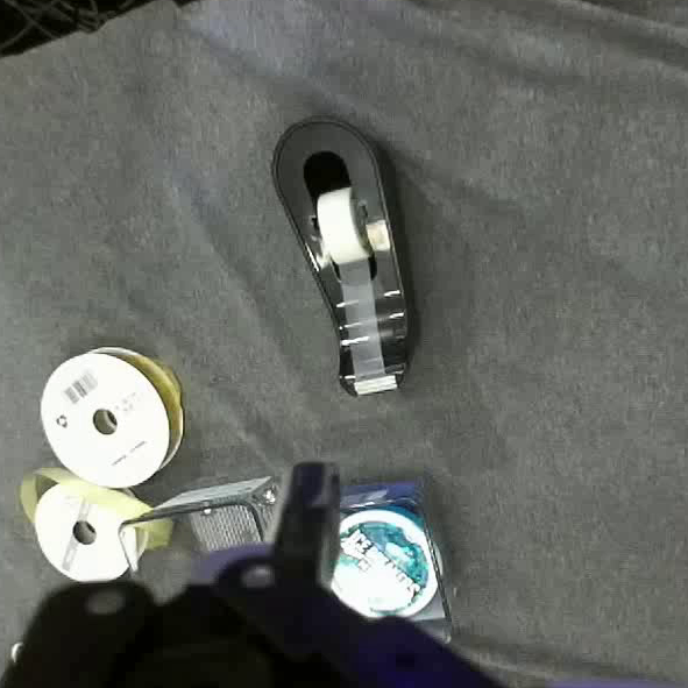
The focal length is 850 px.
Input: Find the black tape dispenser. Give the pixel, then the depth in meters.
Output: (355, 263), 0.51 m
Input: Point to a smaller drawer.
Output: No smaller drawer in view, so I can't say.
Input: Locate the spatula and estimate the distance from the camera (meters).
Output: This image doesn't seem to have a spatula in it.
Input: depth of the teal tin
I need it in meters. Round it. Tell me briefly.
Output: About 0.56 m.
